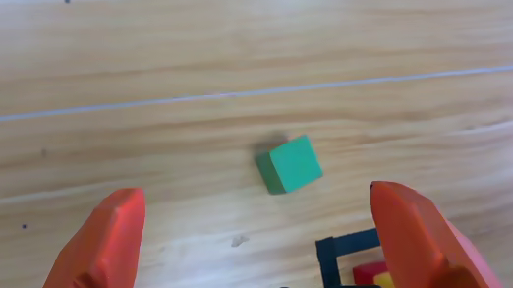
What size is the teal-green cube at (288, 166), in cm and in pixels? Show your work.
Physical size ≈ 5.2 cm
Edge pixels: (264, 178), (316, 154)
Apparent size = √((316 - 264)² + (178 - 154)²) = 57 px
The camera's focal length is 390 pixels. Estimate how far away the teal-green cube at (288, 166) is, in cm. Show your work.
Distance from the camera = focal length · physical size / apparent size = 390 · 5.2 / 57 = 35.6 cm
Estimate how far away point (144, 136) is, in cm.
34.4
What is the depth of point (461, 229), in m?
0.431
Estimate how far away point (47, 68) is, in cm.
32.5
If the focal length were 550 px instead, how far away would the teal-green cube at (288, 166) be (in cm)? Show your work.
Distance from the camera = focal length · physical size / apparent size = 550 · 5.2 / 57 = 50.2 cm
